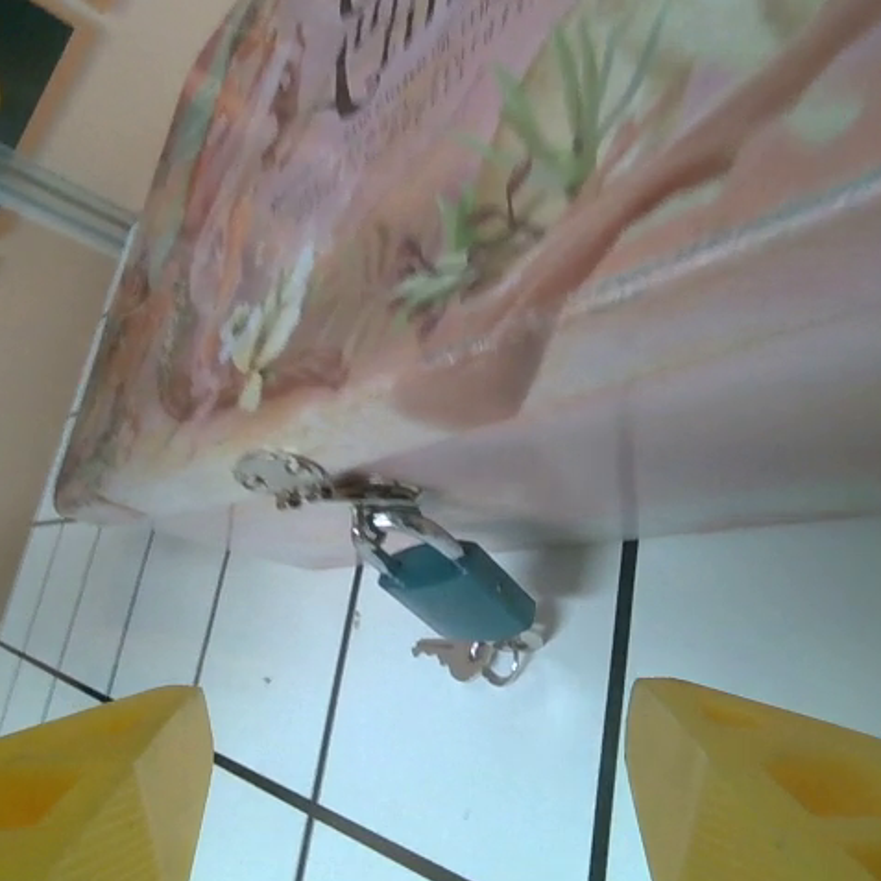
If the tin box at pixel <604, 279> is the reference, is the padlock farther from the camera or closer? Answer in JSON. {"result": "farther"}
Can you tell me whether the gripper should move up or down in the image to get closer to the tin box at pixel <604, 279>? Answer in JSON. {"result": "up"}
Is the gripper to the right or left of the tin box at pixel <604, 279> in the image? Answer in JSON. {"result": "left"}
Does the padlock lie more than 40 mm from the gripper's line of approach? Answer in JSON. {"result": false}
